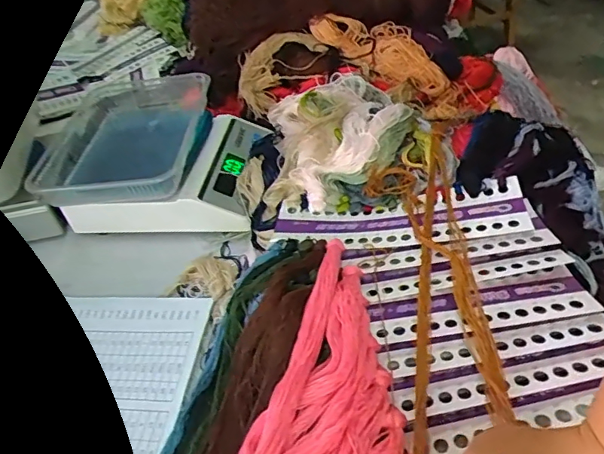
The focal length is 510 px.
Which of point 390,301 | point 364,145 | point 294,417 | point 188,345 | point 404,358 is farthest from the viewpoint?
point 364,145

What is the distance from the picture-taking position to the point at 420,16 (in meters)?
0.71

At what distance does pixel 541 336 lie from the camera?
1.236 feet

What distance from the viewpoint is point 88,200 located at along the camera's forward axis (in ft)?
1.84

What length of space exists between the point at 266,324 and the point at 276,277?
1.58 inches

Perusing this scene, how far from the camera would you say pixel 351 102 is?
0.66 metres

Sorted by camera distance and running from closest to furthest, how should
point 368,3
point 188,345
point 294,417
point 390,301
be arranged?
point 294,417 < point 390,301 < point 188,345 < point 368,3

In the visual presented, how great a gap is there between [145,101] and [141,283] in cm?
27.5

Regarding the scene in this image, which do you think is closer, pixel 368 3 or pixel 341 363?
pixel 341 363

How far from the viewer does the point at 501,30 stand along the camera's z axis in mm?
1928

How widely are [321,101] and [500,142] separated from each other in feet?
0.72

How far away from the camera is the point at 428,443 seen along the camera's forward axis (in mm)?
340

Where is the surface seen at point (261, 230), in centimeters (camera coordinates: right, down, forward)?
(-4.3, 0.4, 54.1)

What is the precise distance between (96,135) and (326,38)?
1.126 feet

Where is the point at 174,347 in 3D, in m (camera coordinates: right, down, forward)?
(-0.124, 0.117, 0.497)

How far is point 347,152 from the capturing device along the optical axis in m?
0.56

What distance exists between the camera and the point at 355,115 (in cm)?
61.2

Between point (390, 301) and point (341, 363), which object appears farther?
point (390, 301)

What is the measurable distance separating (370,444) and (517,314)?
0.16m

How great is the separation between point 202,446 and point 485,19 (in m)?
1.88

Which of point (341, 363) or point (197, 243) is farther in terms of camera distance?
point (197, 243)

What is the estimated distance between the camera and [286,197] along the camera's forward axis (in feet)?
1.80

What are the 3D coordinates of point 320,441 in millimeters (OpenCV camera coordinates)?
(12, 138, 330)
